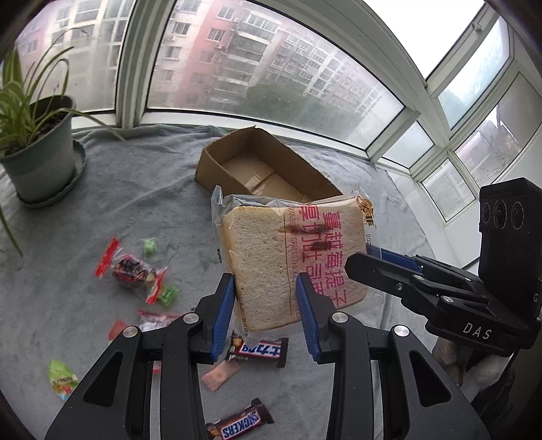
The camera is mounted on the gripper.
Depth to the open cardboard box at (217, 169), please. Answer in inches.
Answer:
Maybe 11 in.
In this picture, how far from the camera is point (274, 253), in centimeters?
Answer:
It's about 12 cm away.
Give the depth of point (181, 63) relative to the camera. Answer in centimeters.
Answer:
Approximately 28 cm.
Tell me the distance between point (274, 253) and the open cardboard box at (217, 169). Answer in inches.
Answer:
It comes to 8 in.
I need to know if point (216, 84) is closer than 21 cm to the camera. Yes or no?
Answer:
No
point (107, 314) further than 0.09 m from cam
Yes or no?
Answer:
Yes
